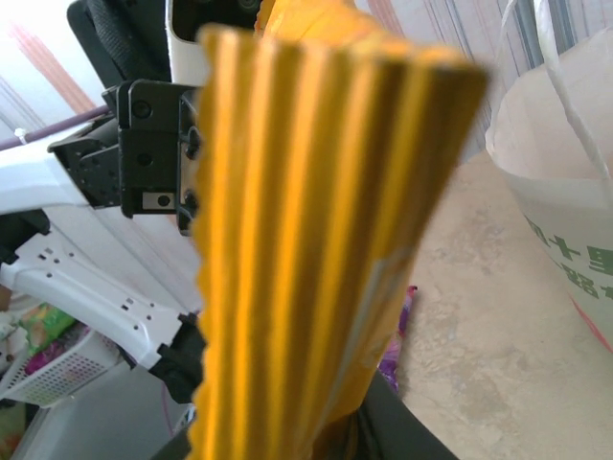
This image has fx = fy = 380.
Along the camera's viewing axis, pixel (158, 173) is 174 mm out.
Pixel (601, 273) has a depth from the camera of 180 mm.
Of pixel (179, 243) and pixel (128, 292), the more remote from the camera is pixel (179, 243).
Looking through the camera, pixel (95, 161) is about 281 mm away.
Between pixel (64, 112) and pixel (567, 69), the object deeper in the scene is pixel (64, 112).
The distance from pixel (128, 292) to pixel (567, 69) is 462 mm.
